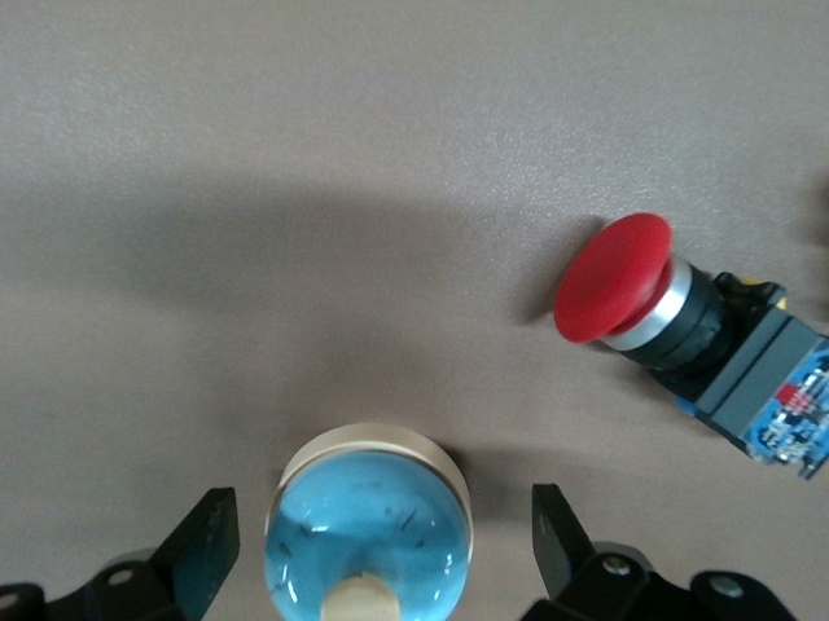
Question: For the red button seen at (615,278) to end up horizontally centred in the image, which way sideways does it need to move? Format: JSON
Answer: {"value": "left"}

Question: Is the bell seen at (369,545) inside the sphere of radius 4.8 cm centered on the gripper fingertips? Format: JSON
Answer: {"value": true}

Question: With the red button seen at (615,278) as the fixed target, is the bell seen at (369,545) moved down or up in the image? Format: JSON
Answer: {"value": "up"}

